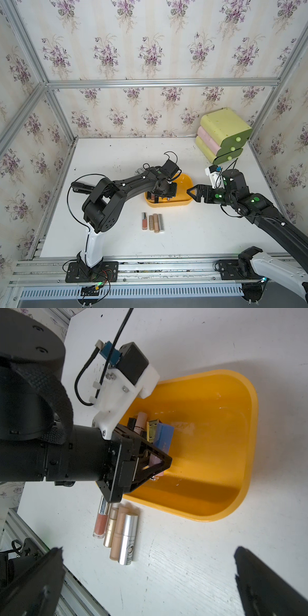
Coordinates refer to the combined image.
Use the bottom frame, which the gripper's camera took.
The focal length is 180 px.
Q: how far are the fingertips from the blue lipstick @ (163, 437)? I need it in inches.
6.8

